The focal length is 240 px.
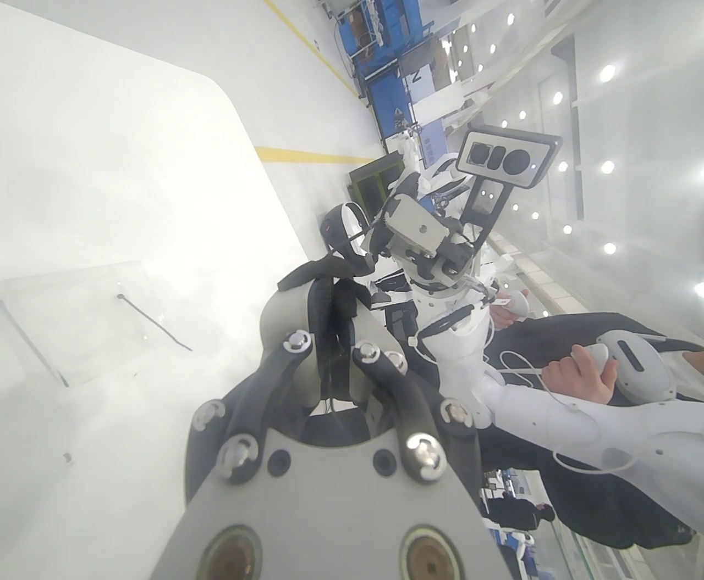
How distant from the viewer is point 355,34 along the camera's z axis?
4.425 m

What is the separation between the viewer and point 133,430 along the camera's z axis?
0.252 metres

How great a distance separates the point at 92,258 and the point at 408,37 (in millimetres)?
6264

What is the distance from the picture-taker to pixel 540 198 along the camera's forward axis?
5787 millimetres

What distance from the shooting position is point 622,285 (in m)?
4.575

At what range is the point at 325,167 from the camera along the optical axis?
2682 millimetres

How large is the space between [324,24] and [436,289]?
5625 mm

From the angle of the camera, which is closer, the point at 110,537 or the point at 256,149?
the point at 110,537

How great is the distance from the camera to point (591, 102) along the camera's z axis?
4320 millimetres

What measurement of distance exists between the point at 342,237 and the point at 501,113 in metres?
6.595

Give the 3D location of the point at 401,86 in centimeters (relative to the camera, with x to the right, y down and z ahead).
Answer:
(128.9, -412.2, 500.3)

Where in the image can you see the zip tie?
(352,236)

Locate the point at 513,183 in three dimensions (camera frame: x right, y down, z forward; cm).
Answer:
(14.9, -8.9, 20.8)

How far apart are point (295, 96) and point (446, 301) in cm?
289.3

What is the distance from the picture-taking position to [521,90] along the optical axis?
18.057ft

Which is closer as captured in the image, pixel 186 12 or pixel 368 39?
pixel 186 12

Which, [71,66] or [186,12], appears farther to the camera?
[186,12]

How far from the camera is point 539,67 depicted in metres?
5.006
